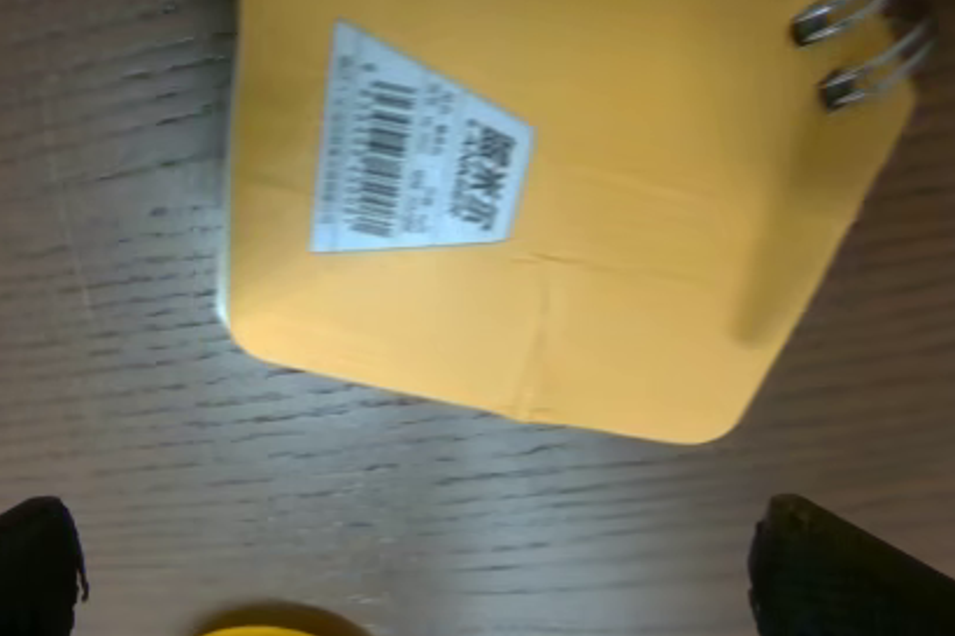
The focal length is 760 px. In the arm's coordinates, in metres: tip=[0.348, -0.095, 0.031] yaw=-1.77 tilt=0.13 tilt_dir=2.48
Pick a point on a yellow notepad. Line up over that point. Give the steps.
Yellow notepad: at (553, 175)
Spot straight below the gripper: (420, 411)
Gap right in the picture ≈ 0.016 m
Gap up in the picture ≈ 0.042 m
Picture right, in the arm's axes = (cos(yaw), sin(yaw)) = (cos(-1.77), sin(-1.77)) = (-0.198, -0.980)
Picture up, in the arm's axes = (-sin(yaw), cos(yaw)) = (0.980, -0.198)
Move = gap right × picture right + gap up × picture up = 0.016 × (-0.198, -0.980) + 0.042 × (0.980, -0.198) = (0.038, -0.024) m
Goal = tip + move = (0.348, -0.095) + (0.038, -0.024) = (0.386, -0.119) m
Distance to move = √(0.038² + (-0.024)²) = 0.045 m
Lined up before moving (within 0.02 m)? 0.045 ≥ 0.02, so no
